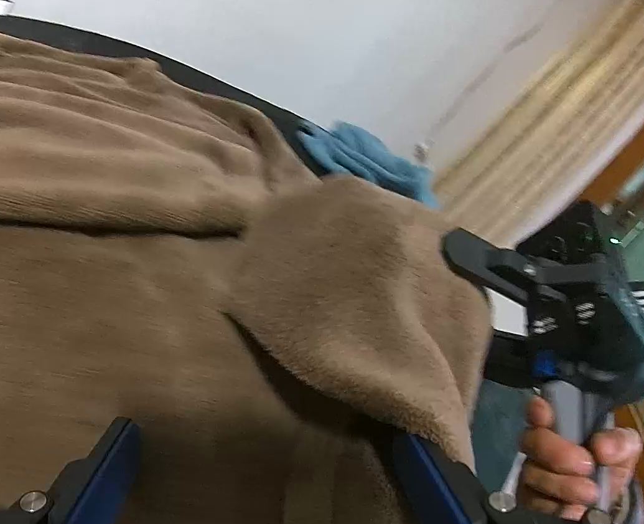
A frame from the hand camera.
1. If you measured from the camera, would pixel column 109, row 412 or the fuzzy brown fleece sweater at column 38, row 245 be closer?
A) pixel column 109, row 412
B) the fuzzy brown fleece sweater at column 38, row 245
A) pixel column 109, row 412
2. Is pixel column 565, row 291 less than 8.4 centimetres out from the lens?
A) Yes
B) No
B) No
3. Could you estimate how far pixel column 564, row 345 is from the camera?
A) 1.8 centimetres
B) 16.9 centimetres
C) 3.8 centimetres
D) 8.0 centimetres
B) 16.9 centimetres
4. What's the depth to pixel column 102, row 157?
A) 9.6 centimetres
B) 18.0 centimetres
B) 18.0 centimetres
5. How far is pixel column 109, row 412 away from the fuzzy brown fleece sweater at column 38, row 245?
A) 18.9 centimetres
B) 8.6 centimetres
B) 8.6 centimetres
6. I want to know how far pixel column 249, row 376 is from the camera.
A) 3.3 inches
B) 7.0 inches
B) 7.0 inches
